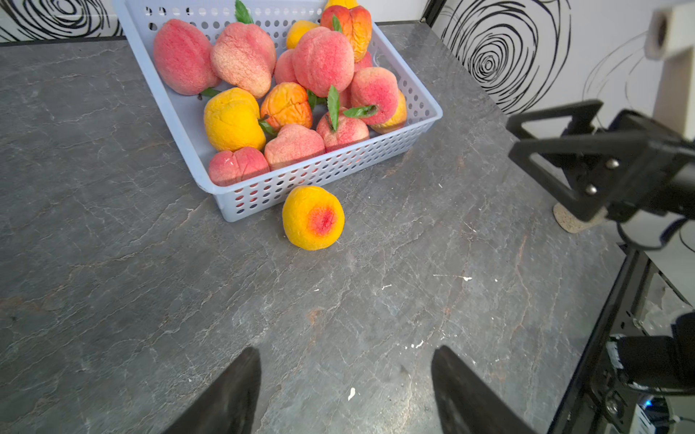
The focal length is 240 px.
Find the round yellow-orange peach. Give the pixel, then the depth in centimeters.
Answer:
(313, 218), 25.0 centimeters

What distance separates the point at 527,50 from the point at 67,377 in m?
0.898

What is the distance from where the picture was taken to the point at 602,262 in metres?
0.484

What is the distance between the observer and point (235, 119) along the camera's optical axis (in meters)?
0.267

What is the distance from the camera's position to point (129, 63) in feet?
1.062

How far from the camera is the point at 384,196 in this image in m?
0.374

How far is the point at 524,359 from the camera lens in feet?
1.105

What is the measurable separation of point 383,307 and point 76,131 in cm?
39.8

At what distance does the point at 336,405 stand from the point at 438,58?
2.300 ft

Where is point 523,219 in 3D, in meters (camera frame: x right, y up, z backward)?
(0.336, -0.001, -0.458)

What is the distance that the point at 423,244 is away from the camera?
36.1 cm

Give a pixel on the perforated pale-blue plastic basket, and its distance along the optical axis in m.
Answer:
(300, 180), 0.284 m

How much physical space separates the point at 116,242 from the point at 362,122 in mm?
297

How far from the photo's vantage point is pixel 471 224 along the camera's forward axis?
40.9cm

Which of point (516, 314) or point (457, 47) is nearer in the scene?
point (516, 314)

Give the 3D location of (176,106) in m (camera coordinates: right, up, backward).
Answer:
(-0.219, 0.137, -0.317)

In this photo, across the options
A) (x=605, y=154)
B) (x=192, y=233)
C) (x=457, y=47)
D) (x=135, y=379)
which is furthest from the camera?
(x=457, y=47)

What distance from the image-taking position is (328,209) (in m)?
0.258

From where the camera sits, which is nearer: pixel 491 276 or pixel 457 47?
pixel 491 276
